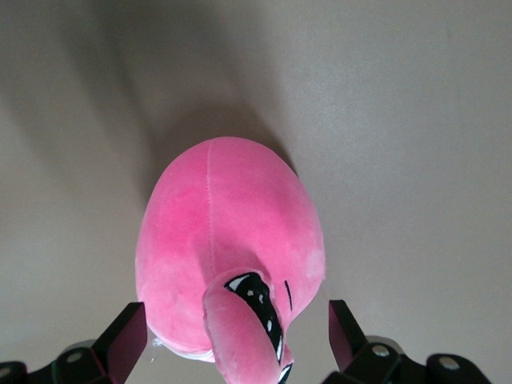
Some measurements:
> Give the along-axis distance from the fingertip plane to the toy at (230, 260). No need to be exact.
Approximately 0.02 m.
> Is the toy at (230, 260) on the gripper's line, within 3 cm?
Yes.
